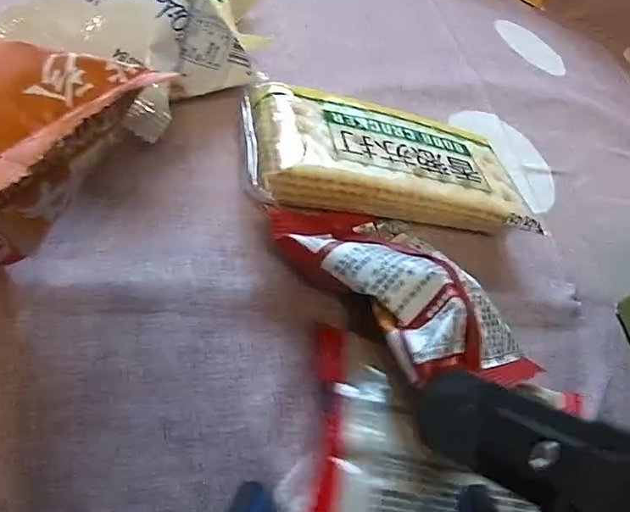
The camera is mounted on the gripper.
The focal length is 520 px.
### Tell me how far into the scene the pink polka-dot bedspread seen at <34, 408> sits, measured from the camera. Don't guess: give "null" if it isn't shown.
about 11.0 cm

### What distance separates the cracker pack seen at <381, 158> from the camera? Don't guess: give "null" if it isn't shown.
about 17.6 cm

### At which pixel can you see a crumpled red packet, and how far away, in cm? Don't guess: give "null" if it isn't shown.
<415, 297>, 13.3 cm

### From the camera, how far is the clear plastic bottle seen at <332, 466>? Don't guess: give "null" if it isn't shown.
null

